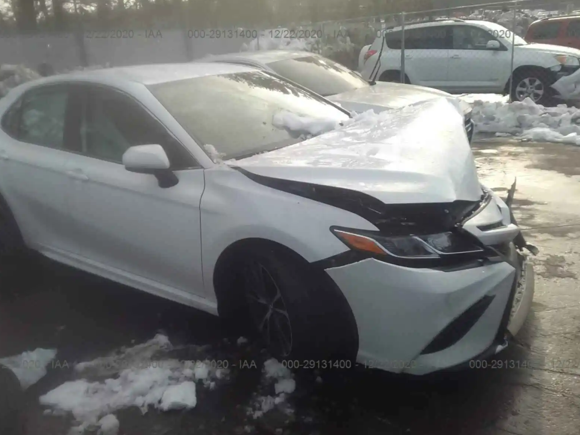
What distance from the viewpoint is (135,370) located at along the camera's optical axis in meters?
3.22

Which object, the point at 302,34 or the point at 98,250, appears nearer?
the point at 98,250

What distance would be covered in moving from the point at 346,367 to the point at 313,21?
60.1ft

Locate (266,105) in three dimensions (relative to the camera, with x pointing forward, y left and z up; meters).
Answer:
(3.94, 0.15, 0.72)

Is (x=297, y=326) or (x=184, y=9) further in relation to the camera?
(x=184, y=9)

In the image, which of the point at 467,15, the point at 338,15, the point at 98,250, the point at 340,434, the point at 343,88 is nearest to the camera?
the point at 340,434

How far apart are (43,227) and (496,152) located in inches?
235

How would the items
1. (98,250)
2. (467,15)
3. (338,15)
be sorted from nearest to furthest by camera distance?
(98,250)
(467,15)
(338,15)

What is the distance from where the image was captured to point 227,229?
299 cm

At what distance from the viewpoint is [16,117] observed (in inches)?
175

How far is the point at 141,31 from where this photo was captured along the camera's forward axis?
1651 centimetres

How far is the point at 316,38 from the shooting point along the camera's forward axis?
628 inches

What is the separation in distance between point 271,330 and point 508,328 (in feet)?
3.77

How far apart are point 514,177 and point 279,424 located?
490cm

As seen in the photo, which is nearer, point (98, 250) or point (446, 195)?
point (446, 195)

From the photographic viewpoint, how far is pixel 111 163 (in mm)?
3582

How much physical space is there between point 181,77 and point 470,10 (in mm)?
10611

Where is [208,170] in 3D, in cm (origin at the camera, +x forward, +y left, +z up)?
(315, 43, 24)

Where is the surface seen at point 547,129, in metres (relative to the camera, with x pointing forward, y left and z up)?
(8.84, -3.69, 1.26)

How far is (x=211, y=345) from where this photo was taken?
11.3 ft

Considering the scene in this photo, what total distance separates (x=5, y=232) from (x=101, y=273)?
4.14 ft

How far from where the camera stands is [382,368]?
2.73 meters

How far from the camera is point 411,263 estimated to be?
2.58m
